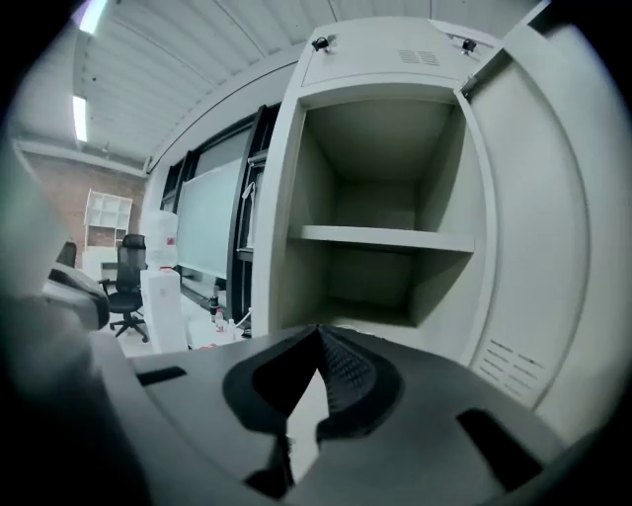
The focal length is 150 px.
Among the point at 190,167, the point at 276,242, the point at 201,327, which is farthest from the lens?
the point at 190,167

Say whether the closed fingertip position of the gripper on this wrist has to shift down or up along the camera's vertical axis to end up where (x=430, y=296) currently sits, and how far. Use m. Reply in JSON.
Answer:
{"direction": "down", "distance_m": 0.048}

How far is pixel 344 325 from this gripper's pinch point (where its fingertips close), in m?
0.273

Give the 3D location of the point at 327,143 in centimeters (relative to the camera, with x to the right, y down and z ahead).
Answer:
(2.0, -25.8, 30.7)

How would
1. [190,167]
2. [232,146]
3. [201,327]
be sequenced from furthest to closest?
[190,167]
[232,146]
[201,327]

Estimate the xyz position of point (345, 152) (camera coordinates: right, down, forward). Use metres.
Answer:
(0.068, -0.259, 0.342)

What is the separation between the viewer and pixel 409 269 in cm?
48.3

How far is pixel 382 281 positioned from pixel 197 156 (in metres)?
3.178

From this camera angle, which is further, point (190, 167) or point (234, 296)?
point (190, 167)

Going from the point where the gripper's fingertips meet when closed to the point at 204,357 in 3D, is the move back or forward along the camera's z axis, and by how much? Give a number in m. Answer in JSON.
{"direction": "back", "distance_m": 0.062}

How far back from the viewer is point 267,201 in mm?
187

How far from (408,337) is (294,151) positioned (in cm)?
43.1

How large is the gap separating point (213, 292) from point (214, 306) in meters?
0.357

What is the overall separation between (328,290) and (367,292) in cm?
15.1

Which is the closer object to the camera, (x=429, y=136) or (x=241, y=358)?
(x=241, y=358)

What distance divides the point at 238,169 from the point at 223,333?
1.541 metres

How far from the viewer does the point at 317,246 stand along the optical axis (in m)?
0.393

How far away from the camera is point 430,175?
1.043ft

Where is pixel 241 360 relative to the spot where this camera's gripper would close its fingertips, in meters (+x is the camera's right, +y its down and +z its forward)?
(-0.025, -0.008, -0.056)

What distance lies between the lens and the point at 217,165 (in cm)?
155.8

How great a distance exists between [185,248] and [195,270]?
1.272ft

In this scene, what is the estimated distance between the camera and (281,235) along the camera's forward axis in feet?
0.640

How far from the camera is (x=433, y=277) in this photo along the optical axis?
0.286 meters

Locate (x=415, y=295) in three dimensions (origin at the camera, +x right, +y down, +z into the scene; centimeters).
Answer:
(28.7, 12.6, 39.2)

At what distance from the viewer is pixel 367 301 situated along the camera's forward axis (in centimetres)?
53.3

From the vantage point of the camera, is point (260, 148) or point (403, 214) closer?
point (403, 214)

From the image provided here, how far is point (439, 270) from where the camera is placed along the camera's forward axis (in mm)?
255
